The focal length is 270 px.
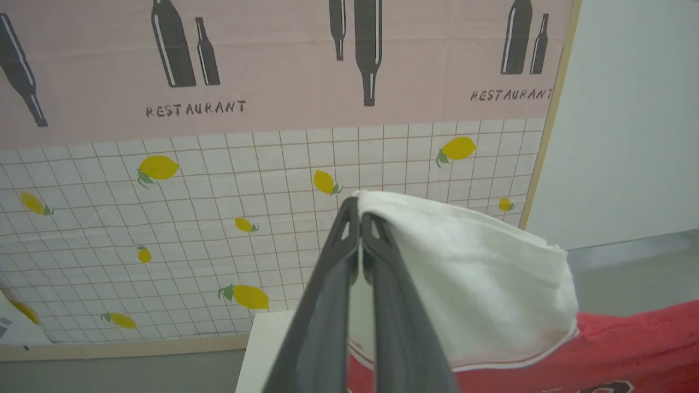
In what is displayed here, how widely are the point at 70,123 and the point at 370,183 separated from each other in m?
0.572

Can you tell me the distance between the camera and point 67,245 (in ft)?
1.846

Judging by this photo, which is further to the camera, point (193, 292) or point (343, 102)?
point (193, 292)

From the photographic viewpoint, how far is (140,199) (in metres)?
0.532

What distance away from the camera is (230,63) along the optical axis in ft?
1.473

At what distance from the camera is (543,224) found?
891mm

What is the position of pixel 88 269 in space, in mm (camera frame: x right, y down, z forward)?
(-610, 195, 595)

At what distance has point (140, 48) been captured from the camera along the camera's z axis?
1.392 feet

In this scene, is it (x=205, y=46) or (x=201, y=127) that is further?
(x=201, y=127)

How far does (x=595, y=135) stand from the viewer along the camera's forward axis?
30.32 inches

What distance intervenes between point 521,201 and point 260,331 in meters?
0.716

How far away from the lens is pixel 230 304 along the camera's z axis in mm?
678

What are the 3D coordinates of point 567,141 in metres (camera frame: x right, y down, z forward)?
(0.648, -0.134, 0.767)

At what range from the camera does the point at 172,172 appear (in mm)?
516

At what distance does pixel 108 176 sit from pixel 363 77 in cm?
53.1

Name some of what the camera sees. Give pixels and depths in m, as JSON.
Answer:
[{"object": "lemon-print screen", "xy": [273, 179], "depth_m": 0.543}]

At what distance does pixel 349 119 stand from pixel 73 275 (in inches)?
29.25

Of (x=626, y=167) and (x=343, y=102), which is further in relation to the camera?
(x=626, y=167)
